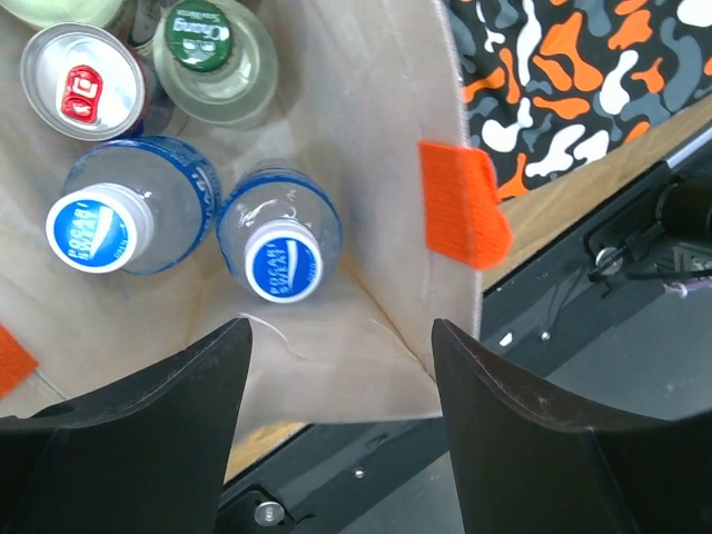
Question: How much distance separates the camera from the green-capped bottle at (200, 39)? Write numbers in words.
Answer: seventeen centimetres

Question: Measure the straight-line distance from the surface at (536, 36) to the can at (83, 83). Write numbers in words.
Answer: thirty-two centimetres

Question: Tell me if the can at (83, 83) is nearer to the camera than 50 centimetres.
Answer: yes

Question: Which is the more distant of the surface at (318, 492) and the surface at (484, 89)?
Answer: the surface at (318, 492)

Question: Between the surface at (284, 229) and the surface at (600, 316), which is further from where the shot was taken?
Answer: the surface at (600, 316)

